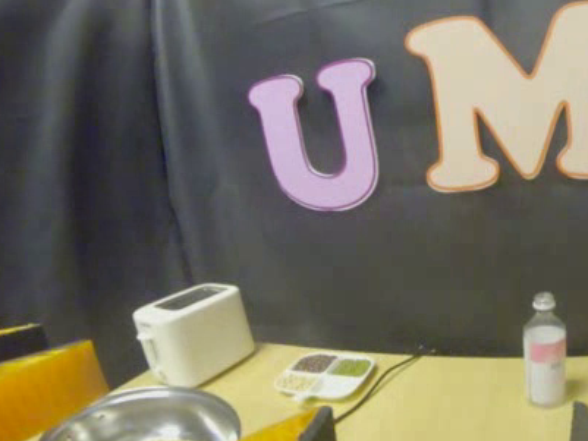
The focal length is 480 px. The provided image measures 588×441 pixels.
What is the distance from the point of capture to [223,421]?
22.41 inches

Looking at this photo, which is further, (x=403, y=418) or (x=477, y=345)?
(x=477, y=345)

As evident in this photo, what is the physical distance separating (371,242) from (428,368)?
0.288 meters

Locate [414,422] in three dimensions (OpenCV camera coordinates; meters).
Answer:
(0.157, 0.339, 0.622)

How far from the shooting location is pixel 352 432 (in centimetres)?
62.9

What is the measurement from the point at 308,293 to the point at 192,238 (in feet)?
1.127

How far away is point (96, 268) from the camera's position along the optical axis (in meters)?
1.010

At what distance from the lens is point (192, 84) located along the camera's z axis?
1.072 meters

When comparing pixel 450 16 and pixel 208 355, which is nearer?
pixel 450 16

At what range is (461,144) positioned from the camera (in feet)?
2.488

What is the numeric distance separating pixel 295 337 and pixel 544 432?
0.616 m

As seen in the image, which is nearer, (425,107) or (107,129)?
(425,107)

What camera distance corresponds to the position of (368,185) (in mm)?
863

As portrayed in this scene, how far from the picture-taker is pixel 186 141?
110.7cm

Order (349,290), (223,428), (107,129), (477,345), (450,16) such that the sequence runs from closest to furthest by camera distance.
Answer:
(223,428)
(450,16)
(477,345)
(349,290)
(107,129)

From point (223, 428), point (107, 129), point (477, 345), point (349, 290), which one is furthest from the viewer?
point (107, 129)

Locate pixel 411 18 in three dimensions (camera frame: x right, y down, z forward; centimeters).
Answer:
(18.6, -41.5, 76.3)

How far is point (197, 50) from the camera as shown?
3.447 feet

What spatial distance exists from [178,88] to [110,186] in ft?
1.001

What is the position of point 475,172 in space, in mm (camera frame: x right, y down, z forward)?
(305, -95, 754)

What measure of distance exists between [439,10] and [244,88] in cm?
44.8

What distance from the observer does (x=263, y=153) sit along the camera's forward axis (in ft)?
3.229

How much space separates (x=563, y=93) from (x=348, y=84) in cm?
38.7
